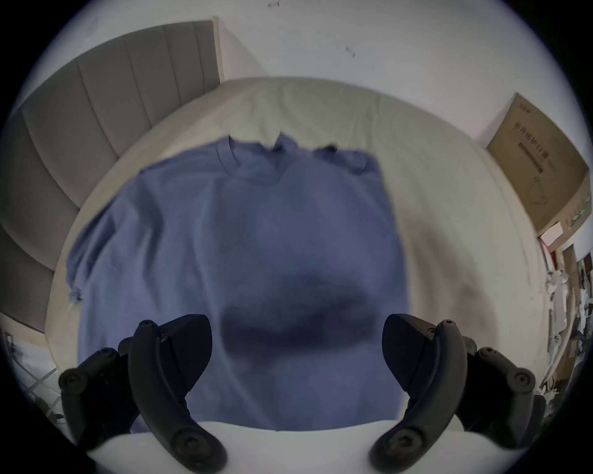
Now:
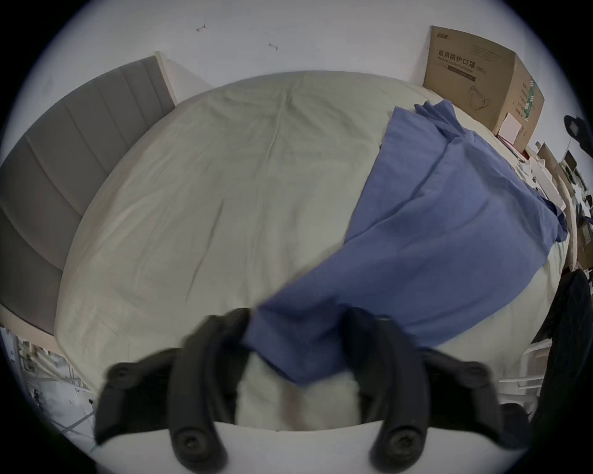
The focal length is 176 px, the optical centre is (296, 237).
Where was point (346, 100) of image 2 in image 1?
[446, 188]
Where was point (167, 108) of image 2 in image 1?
[210, 84]
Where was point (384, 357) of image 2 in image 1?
on the gripper
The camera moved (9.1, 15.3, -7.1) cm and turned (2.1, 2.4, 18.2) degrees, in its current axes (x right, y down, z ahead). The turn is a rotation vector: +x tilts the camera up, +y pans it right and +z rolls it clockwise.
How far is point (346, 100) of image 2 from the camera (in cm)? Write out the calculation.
Match in image 1: (446, 188)
Lens distortion: too large to triangulate
Depth ≈ 29.4 cm
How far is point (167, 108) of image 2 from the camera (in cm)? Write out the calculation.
Match in image 1: (210, 84)
Lens distortion: too large to triangulate
Depth ≈ 55.1 cm
